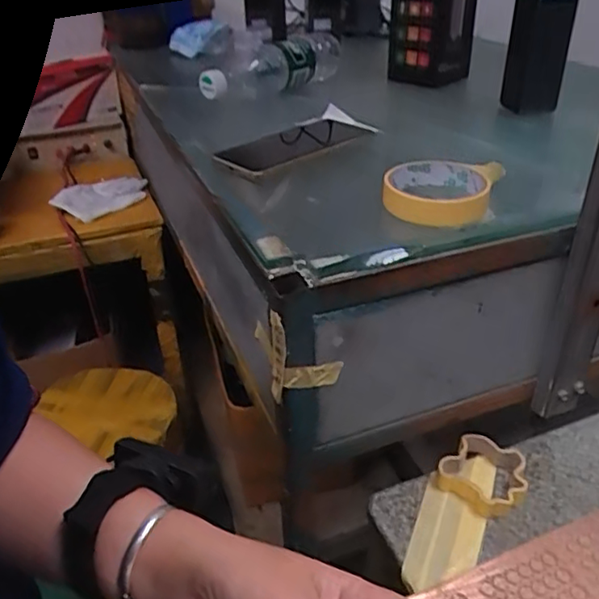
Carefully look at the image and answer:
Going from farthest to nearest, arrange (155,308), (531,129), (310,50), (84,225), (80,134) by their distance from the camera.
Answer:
1. (80,134)
2. (155,308)
3. (84,225)
4. (310,50)
5. (531,129)

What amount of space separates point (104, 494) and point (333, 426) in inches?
7.76

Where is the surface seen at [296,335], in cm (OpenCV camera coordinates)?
(-0.2, 2.6, 42.7)

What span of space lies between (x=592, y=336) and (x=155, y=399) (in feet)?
1.996

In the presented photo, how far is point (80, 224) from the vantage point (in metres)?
0.891

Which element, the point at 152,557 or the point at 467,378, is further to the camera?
the point at 467,378

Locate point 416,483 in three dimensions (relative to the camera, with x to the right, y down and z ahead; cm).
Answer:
(10.8, 17.0, 55.5)

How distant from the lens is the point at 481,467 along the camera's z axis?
0.577 m

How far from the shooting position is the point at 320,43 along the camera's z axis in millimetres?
804

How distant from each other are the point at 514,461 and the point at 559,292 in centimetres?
16.3

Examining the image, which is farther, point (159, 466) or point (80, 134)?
point (80, 134)

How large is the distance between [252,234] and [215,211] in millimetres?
103

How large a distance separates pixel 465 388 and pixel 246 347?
0.199 metres

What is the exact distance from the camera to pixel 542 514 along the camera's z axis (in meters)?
0.531

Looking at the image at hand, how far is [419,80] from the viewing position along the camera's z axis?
0.812 meters

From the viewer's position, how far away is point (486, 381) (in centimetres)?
53.5

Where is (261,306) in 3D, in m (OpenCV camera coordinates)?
(-0.029, 0.005, 0.461)

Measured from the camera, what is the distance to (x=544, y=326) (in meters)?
0.527

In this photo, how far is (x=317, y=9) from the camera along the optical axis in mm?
927

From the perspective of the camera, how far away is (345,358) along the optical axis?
1.512 ft

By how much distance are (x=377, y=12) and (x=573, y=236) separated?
0.812 metres

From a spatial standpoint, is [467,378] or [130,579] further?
[467,378]

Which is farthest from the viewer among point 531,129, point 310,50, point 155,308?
point 155,308
